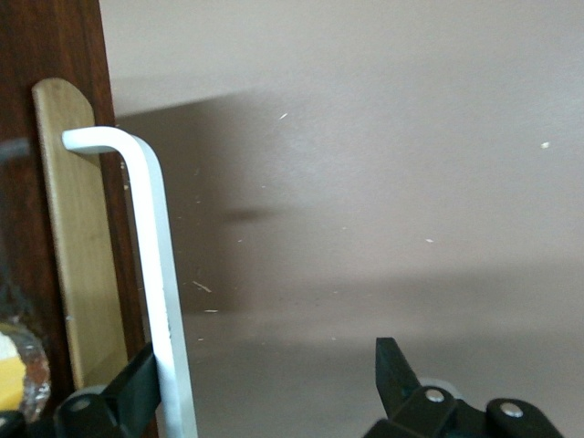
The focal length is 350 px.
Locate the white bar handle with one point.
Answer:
[156,275]

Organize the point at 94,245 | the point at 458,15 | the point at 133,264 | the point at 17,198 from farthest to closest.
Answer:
the point at 458,15
the point at 133,264
the point at 94,245
the point at 17,198

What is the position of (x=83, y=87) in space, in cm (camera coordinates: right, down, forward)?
(-9.3, -6.0, 15.4)

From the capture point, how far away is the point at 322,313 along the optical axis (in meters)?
0.274

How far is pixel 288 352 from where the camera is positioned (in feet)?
0.918

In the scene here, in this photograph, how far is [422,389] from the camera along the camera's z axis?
110 mm

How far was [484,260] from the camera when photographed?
0.254 m

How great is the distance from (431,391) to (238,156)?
0.216 metres

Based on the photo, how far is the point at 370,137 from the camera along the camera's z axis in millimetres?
262

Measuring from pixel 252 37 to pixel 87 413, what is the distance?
26.2cm

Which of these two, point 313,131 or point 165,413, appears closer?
point 165,413

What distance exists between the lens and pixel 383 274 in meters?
0.266

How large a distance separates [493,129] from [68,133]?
25.6 cm

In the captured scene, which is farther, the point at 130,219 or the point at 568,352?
the point at 568,352

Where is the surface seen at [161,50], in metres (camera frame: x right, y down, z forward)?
(-0.107, -0.138, 0.281)

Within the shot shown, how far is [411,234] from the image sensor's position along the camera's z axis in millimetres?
261

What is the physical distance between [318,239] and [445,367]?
0.135m

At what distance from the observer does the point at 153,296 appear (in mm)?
128
